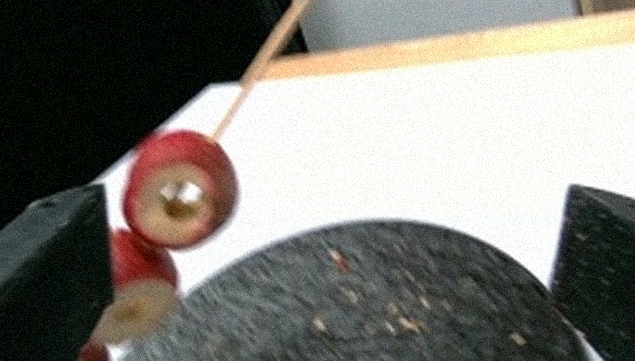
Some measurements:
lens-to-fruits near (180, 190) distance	14.3 cm.
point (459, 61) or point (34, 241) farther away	Point (459, 61).
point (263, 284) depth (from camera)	27.8 cm.
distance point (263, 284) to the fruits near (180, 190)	14.4 cm.
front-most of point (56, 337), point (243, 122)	Point (56, 337).
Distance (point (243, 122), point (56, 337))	46.9 cm.
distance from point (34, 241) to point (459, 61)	42.8 cm.
